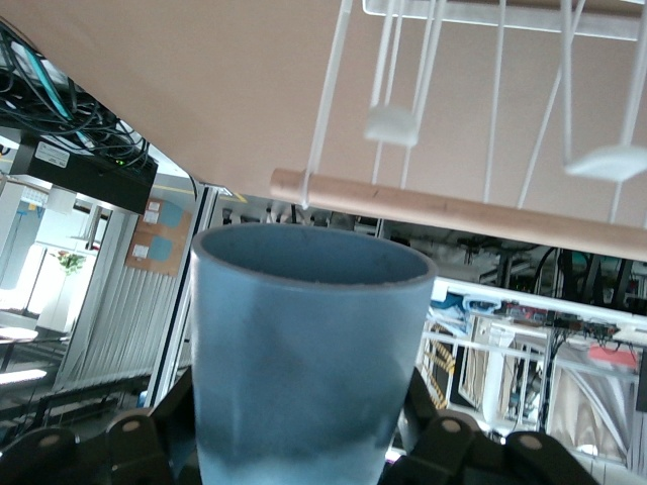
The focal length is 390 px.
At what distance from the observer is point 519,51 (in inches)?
12.08

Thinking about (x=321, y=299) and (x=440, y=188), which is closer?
(x=321, y=299)

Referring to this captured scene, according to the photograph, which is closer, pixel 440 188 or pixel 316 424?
pixel 316 424

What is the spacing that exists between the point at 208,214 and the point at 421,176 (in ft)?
1.863

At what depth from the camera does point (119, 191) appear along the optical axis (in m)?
0.794

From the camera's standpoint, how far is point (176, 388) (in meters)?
0.132

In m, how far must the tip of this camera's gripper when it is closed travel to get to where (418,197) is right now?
0.101

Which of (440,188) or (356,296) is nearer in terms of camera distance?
(356,296)

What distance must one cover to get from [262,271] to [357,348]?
6.5 centimetres

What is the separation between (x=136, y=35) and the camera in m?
0.394

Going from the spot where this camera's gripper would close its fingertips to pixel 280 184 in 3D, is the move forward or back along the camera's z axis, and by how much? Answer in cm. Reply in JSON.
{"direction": "forward", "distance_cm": 2.5}

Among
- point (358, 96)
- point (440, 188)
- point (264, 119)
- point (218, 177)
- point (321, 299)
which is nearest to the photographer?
point (321, 299)

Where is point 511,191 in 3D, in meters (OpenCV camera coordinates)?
(0.275, -0.083, 0.581)

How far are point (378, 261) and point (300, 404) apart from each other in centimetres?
6.7

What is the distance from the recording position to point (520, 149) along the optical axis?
456 millimetres

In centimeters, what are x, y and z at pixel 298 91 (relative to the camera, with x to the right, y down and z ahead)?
(-3.1, -17.3, 43.4)

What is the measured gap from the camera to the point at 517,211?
0.574 ft

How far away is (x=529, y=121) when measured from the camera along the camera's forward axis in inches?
15.64

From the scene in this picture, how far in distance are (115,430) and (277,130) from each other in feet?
1.608

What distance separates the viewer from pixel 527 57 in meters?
0.311

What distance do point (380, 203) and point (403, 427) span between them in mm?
96

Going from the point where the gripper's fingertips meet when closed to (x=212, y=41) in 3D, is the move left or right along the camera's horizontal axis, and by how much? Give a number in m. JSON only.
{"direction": "left", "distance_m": 0.100}

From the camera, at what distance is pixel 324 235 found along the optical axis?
0.154m

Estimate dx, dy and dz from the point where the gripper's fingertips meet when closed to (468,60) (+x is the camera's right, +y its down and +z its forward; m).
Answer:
(0.130, -0.220, 0.164)

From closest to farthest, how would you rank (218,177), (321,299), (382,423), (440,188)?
(321,299)
(382,423)
(440,188)
(218,177)

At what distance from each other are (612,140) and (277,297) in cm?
44.9

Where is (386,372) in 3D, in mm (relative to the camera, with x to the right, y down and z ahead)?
(16, 34, 106)
